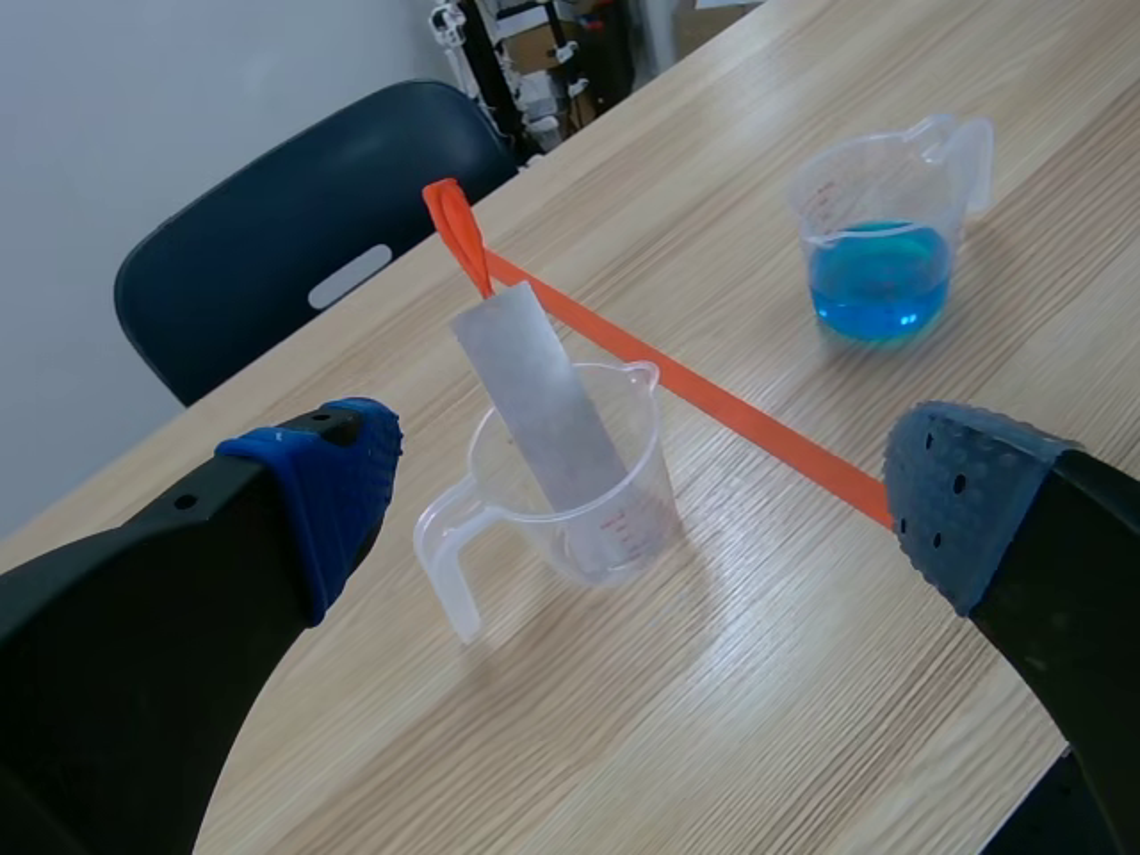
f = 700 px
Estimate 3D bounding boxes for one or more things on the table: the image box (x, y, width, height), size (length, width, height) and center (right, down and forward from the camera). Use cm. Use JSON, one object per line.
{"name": "clear plastic measuring cup", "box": [413, 362, 266, 279], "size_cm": [12.9, 8.5, 8.8], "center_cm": [-0.6, 3.9, 35.1]}

